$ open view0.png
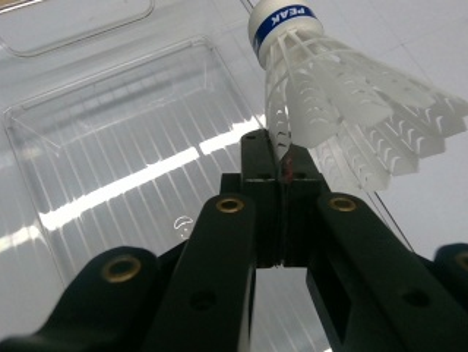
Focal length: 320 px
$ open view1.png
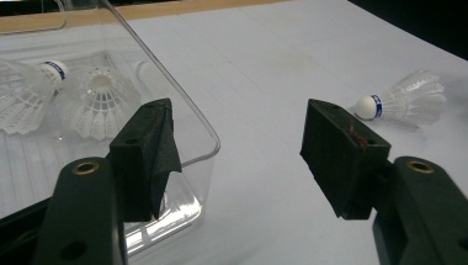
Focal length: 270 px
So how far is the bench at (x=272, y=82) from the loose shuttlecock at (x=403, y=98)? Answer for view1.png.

14.5 centimeters

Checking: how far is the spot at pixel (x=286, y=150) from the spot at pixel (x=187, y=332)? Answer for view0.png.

6.6 centimeters

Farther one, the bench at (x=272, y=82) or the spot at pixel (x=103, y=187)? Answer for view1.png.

the bench at (x=272, y=82)

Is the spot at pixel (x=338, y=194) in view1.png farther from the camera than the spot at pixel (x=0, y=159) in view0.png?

no

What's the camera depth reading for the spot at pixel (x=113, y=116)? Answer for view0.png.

22.0 centimeters

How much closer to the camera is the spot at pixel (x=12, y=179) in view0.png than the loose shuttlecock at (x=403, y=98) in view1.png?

8.9 centimeters

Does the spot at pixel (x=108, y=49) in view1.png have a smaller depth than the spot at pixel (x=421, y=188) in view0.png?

no

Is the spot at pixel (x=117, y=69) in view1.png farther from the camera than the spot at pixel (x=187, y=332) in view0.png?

yes

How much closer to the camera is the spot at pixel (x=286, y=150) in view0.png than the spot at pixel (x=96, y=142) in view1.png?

12.6 centimeters

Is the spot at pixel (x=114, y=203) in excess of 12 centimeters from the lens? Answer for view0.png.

yes

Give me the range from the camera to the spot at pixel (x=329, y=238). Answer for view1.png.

20.1 centimeters

